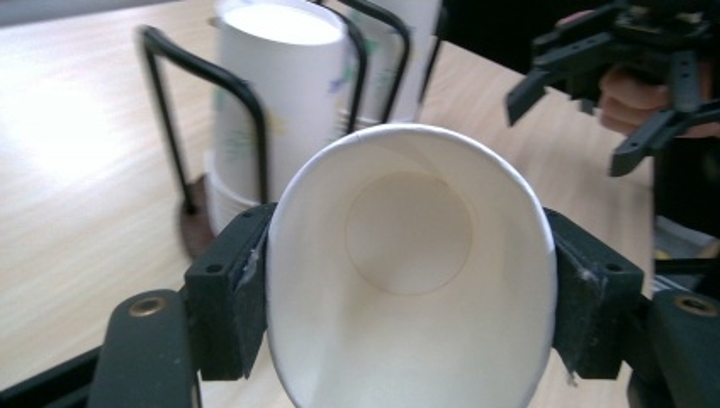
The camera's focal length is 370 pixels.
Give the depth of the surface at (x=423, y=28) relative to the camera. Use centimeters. about 21.7 centimeters
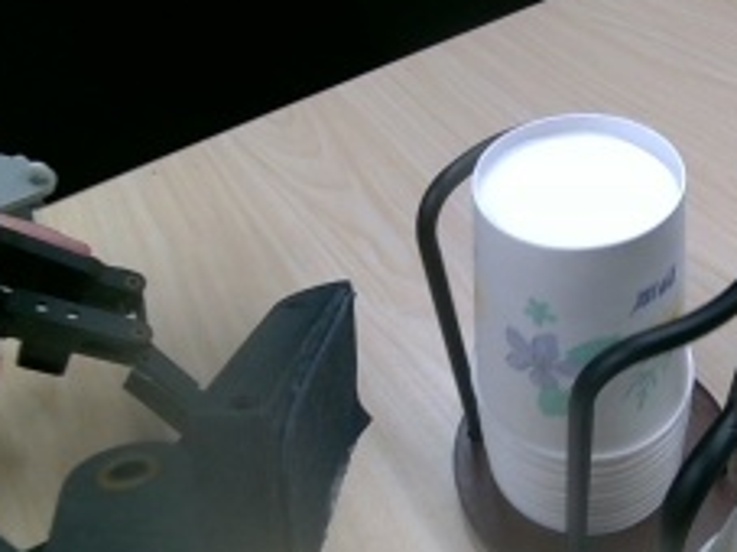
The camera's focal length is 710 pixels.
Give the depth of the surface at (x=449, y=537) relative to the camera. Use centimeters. about 26.0 centimeters
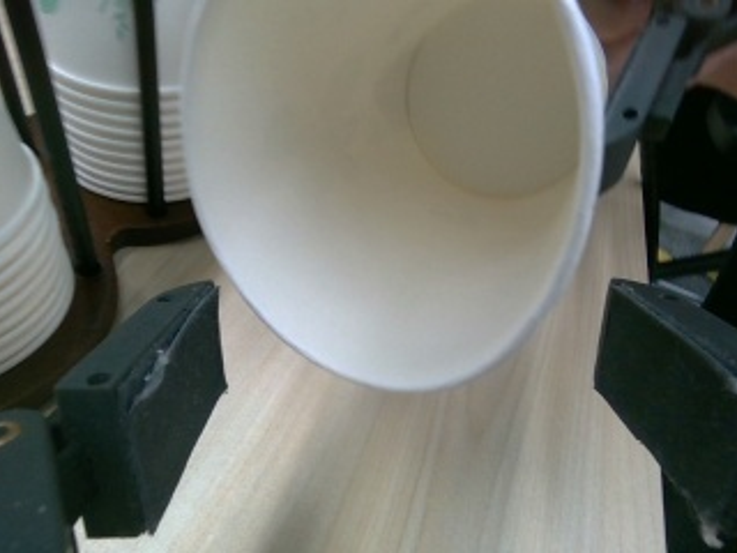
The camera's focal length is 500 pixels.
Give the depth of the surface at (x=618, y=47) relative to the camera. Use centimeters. about 18.4 centimeters
